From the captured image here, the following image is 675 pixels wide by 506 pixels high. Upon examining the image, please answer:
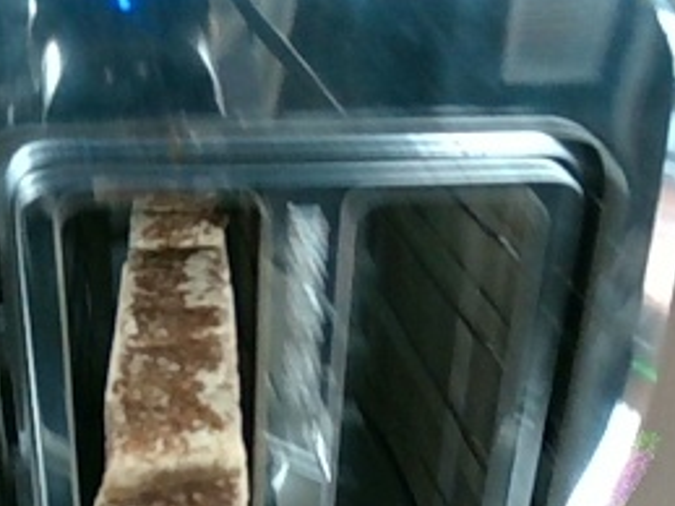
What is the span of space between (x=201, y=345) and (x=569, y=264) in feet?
0.269

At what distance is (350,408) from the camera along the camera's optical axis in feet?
0.717

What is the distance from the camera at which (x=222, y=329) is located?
0.509ft

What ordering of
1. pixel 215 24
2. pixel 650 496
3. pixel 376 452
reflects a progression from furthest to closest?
pixel 650 496 > pixel 376 452 > pixel 215 24

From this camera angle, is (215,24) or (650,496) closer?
(215,24)

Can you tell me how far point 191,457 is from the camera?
132 mm

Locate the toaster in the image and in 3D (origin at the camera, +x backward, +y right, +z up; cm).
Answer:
[277, 332], at (-19.2, -1.2, -1.5)

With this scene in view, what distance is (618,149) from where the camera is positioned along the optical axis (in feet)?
0.624

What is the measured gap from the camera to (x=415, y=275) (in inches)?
8.63

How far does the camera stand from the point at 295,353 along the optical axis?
0.637ft

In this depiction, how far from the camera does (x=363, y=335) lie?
0.232m

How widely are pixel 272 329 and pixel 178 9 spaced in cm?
6.2

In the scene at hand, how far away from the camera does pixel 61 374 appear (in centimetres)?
18.2

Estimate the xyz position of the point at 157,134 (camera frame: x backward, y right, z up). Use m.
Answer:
(-0.170, -0.031, 0.020)

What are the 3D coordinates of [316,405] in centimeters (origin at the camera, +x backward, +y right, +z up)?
(-20.0, -0.4, -3.0)

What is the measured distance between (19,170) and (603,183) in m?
0.106

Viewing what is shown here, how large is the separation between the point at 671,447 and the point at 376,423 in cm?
26.8

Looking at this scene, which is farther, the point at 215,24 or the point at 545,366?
the point at 545,366
